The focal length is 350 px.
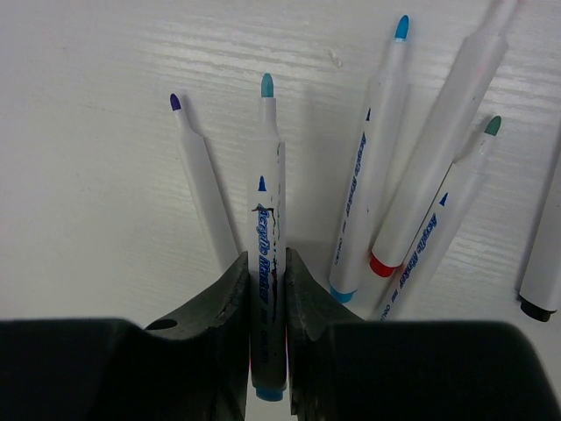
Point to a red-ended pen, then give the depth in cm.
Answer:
(437, 150), 12.4 cm

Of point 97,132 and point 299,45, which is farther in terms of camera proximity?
point 97,132

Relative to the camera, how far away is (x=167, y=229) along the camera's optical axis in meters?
0.173

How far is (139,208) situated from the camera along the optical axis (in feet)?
0.571

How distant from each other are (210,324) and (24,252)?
194 millimetres

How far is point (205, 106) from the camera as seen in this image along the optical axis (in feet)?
0.486

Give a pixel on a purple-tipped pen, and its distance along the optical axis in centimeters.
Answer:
(198, 174), 15.3 centimeters

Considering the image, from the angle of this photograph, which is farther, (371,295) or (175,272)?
(175,272)

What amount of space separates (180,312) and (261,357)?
4.4 centimetres

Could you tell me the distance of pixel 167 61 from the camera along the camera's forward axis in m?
0.146

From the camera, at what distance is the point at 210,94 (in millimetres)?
146

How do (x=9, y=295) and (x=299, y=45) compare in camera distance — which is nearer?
(x=299, y=45)

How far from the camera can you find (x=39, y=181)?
186 mm

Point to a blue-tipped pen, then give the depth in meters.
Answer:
[377,158], 0.129 meters

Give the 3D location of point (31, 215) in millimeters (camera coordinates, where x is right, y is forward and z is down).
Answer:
(-144, 196, 1)

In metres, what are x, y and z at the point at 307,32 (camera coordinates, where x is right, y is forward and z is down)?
(0.009, 0.129, -0.068)

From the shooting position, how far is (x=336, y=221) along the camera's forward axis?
0.486 feet

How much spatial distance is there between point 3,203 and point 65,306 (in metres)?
0.070

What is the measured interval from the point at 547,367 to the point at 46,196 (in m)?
0.254

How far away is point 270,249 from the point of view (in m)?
0.110

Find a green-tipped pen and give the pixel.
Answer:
(450, 210)

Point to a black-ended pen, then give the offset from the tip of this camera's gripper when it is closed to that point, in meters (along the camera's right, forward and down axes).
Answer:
(543, 264), offset (0.101, -0.024, 0.000)

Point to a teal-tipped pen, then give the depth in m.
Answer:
(265, 193), 0.107 m
